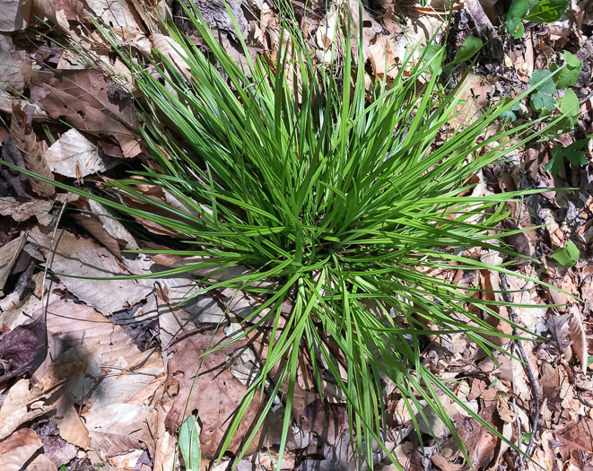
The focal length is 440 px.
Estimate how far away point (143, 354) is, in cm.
31.2
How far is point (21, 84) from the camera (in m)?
0.312
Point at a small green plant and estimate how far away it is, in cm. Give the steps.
Location: (548, 92)
Edge pixels: (545, 133), (573, 56)
Apparent span = √((573 − 545)² + (133 − 56)²) = 82 px
True span ≈ 8.8 cm
Distance from the camera = focal length × true span / apparent span = 440 × 8.8 / 82 = 47.2 cm
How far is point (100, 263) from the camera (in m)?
0.313
